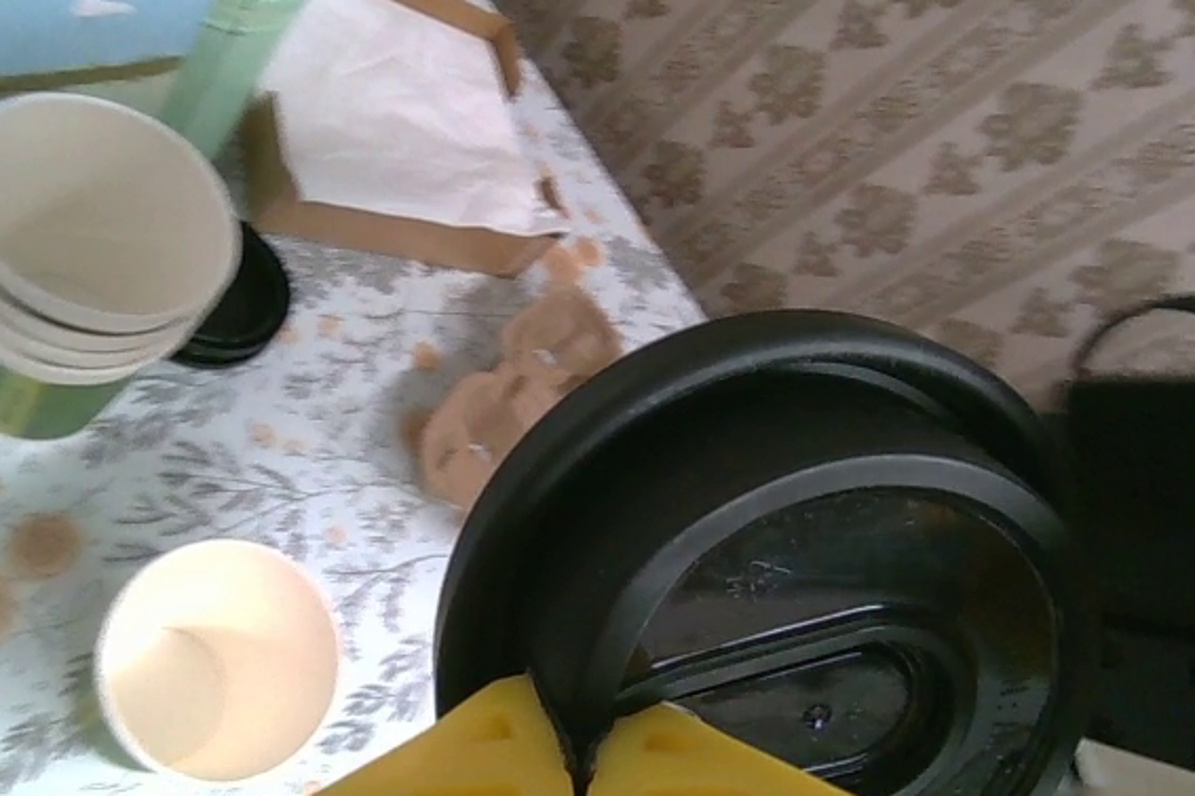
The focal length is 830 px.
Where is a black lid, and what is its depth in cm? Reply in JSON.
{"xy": [790, 541], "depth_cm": 8.6}
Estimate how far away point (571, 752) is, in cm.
7.7
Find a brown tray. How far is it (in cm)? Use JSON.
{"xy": [412, 119], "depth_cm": 56.2}
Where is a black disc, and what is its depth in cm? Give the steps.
Location: (245, 309)
Edge pixels: (212, 369), (274, 251)
Apparent span = √((274 − 212)² + (369 − 251)²) = 133 px
Physical span ≈ 7.6 cm
Depth = focal length × physical span ÷ apparent span = 830 × 7.6 ÷ 133 = 47.4 cm
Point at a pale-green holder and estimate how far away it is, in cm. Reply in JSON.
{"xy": [245, 60], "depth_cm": 39.8}
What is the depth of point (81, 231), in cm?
33.4
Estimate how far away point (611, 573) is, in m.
0.081
